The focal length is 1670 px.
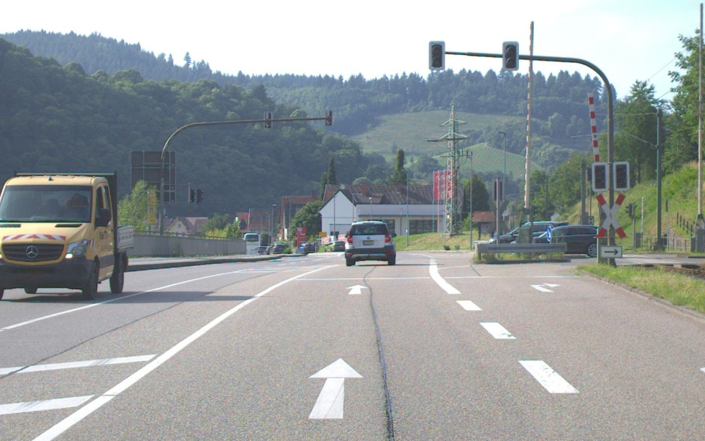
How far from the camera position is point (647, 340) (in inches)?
744

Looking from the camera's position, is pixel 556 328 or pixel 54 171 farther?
pixel 54 171

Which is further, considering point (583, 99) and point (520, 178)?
point (520, 178)

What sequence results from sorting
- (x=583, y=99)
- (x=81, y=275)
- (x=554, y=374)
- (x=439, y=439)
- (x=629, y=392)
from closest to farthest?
(x=439, y=439), (x=629, y=392), (x=554, y=374), (x=81, y=275), (x=583, y=99)

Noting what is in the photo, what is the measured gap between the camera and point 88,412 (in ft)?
40.2

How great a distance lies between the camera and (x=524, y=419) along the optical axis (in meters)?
11.9

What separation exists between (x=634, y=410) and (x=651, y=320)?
10170 mm

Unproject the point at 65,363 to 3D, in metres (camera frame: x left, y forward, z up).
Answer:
(2.80, 16.32, -1.38)

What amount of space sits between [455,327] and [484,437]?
10270 mm

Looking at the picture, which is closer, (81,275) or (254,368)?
(254,368)

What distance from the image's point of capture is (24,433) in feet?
36.7

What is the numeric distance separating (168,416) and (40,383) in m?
2.69

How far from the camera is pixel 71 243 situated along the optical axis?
3031 centimetres

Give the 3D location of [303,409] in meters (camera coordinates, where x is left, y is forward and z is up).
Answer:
(0.37, 12.57, -1.41)

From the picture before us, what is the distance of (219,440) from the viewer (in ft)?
35.8

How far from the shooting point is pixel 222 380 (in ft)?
48.1

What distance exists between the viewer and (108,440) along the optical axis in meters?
10.8

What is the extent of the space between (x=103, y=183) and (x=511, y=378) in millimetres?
18314

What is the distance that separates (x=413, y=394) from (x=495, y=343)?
202 inches

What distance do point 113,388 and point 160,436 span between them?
3082 mm

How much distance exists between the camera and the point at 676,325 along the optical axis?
2135 centimetres

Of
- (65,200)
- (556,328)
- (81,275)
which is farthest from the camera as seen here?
(65,200)

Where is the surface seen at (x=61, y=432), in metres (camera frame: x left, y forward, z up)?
(1.95, 11.24, -1.41)
